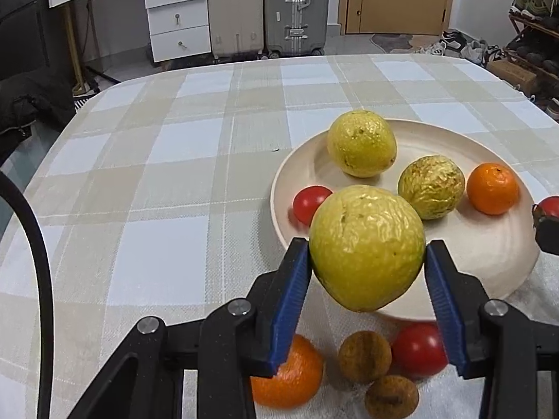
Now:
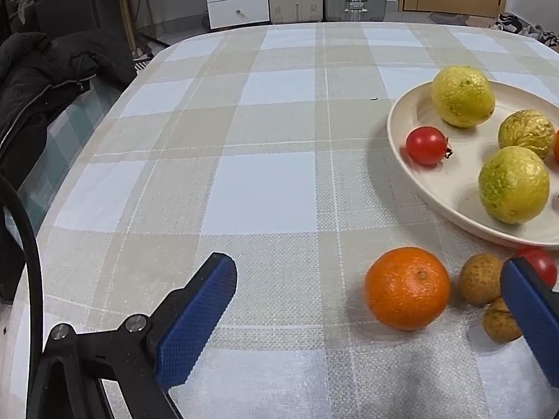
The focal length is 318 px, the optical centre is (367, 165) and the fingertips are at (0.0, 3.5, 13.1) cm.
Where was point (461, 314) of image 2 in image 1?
[345, 392]
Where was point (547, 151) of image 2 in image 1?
[452, 201]
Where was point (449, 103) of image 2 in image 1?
[343, 155]
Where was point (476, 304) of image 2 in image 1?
[358, 382]
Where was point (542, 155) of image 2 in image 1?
[446, 207]
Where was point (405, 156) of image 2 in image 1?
[293, 219]
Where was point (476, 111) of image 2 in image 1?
[372, 162]
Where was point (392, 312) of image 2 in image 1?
[257, 395]
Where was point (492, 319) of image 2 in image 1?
[375, 399]
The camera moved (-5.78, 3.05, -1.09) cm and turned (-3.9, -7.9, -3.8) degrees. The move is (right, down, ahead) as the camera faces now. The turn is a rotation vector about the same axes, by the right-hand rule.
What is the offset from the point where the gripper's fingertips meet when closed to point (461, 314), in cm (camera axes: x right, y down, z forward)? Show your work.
In image 1: (345, 392)
Lens distortion: too large to triangulate
Estimated depth ~ 17.7 cm
Right of the camera ~ 5.9 cm
Down from the camera ~ 9.3 cm
Offset = (right, down, depth) - fingertips = (5.9, 9.3, 17.7) - (0.0, 3.5, 13.1) = (5.9, 5.8, 4.6) cm
Is that point where the fingertips would close? no
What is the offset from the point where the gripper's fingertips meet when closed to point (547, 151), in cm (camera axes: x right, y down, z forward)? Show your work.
In image 1: (452, 201)
Lens distortion: too large to triangulate
Estimated depth ~ 24.6 cm
Right of the camera ~ 15.7 cm
Down from the camera ~ -1.3 cm
Offset = (right, down, depth) - fingertips = (15.7, -1.3, 24.6) - (0.0, 3.5, 13.1) = (15.7, -4.8, 11.5) cm
Is that point where the fingertips would close? no
